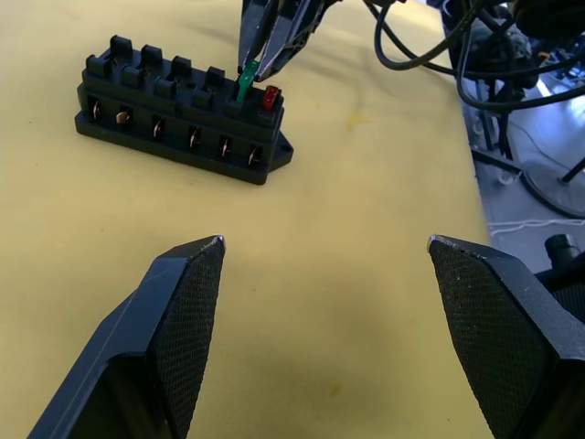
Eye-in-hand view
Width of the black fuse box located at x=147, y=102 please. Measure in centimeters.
4.7 cm
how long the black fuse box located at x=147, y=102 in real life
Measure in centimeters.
10.1 cm
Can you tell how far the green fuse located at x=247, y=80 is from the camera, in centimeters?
16.7 cm
